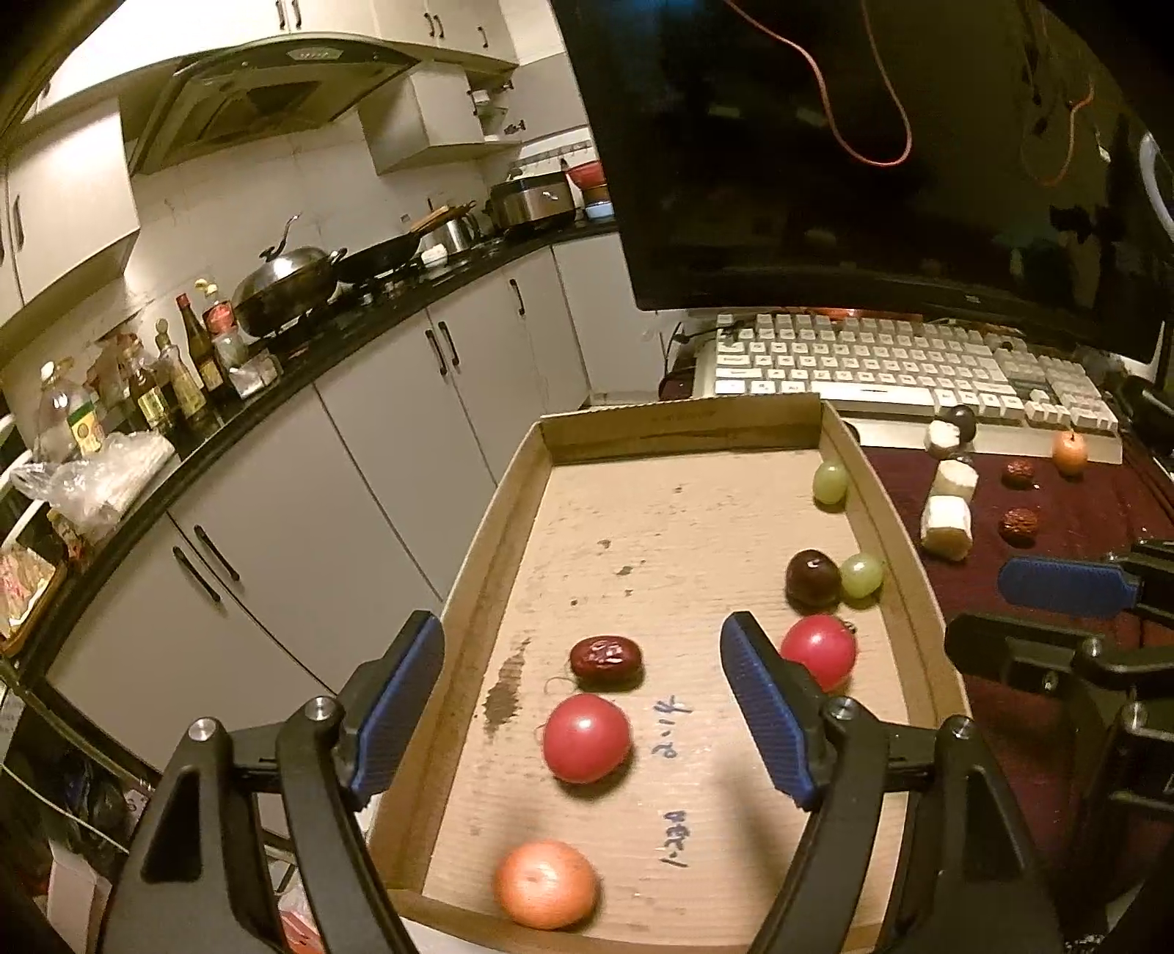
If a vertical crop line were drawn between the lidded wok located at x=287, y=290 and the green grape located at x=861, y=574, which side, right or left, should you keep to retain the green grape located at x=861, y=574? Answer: Right.
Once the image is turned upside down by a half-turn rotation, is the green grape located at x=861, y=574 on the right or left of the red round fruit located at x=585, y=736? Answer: Left.
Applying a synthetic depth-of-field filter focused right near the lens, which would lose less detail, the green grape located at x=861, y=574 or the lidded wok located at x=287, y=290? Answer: The green grape.
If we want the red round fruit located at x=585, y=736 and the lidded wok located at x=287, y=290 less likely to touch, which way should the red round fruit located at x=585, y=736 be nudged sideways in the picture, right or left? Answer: Right.
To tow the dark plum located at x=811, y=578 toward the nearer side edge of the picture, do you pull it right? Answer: Yes.
